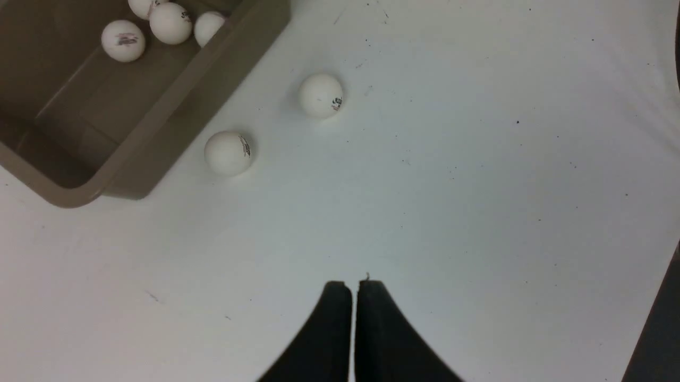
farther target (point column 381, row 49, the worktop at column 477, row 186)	point column 381, row 49
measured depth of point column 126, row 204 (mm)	445
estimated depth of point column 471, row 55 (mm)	450
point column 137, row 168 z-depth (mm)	391
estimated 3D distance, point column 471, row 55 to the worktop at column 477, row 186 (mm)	133
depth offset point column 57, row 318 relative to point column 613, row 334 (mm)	68
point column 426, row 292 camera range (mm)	376
